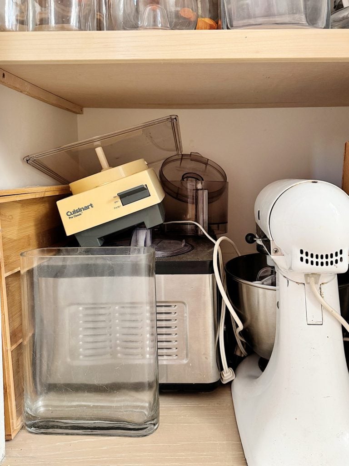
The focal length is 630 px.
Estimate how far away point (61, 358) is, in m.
0.940
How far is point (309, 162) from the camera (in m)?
1.284
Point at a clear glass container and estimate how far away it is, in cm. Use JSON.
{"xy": [89, 341], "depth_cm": 94.1}
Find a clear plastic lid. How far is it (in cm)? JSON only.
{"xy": [113, 149], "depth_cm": 113.6}
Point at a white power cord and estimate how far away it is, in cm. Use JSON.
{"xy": [225, 299], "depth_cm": 99.7}
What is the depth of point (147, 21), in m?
0.903
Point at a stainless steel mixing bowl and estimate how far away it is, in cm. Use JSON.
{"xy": [253, 302], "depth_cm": 100.1}
